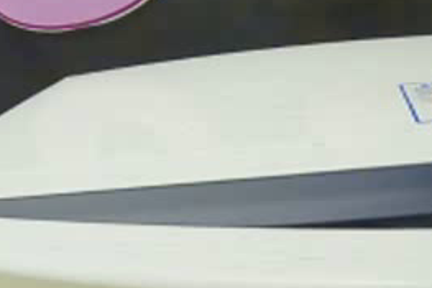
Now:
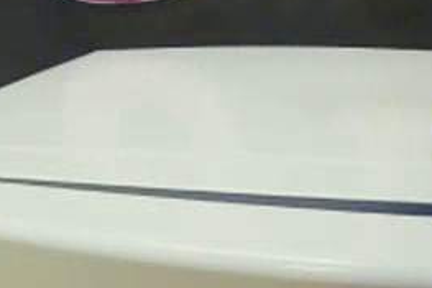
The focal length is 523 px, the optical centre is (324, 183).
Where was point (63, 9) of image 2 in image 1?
[19, 40]
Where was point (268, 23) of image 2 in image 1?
[216, 32]
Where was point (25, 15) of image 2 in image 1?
out of view
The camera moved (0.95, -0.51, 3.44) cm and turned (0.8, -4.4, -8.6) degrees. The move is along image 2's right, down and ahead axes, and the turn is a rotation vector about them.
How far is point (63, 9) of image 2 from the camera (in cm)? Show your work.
In image 1: (19, 40)
Lens distortion: too large to triangulate
Estimated depth ≈ 54.0 cm
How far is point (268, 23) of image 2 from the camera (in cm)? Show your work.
In image 1: (216, 32)
Lens distortion: too large to triangulate
Estimated depth ≈ 48.5 cm
